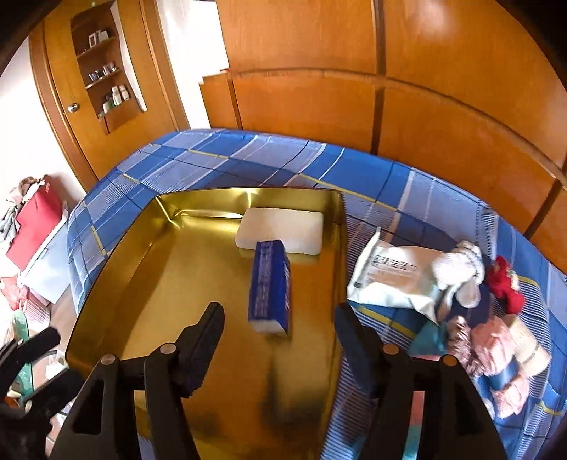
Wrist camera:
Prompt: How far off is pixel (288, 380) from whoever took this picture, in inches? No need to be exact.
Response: Close to 6 in.

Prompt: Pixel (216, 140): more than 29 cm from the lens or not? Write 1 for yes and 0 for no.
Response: 1

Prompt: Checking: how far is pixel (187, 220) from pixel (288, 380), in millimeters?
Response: Looks like 262 mm.

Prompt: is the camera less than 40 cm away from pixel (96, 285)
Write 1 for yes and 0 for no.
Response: 1

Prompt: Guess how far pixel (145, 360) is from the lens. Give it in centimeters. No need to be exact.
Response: Roughly 6 cm from the viewpoint.

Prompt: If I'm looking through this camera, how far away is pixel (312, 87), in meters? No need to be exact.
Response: Close to 0.35 m.

